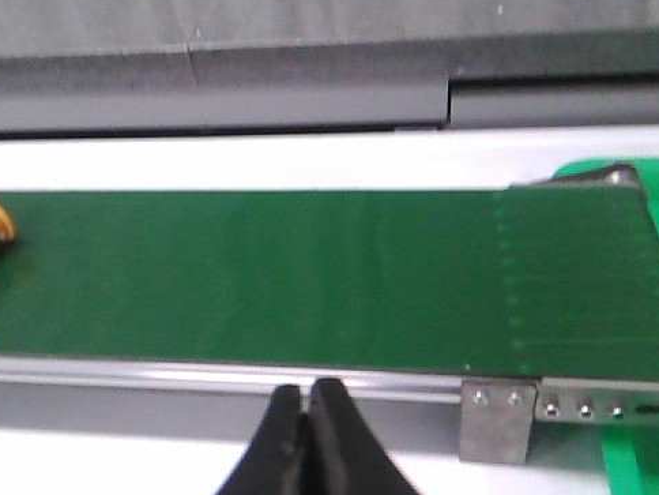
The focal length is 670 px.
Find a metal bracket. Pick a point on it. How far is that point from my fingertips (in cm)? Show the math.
Where the fingertips would meet: at (320, 434), depth ≈ 11.7 cm
Metal bracket: at (496, 405), depth ≈ 32.4 cm
Forward = object depth - fingertip depth = 32.4 - 11.7 = 20.7 cm
Right of the fingertips ≈ 9.0 cm
Down from the fingertips ≈ 4.3 cm
Distance = sqrt(forward^2 + right^2 + down^2) = sqrt(20.7^2 + 9.0^2 + 4.3^2) = 23.0 cm
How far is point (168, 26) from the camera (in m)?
0.61
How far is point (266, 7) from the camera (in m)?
0.63
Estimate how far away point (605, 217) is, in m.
0.39
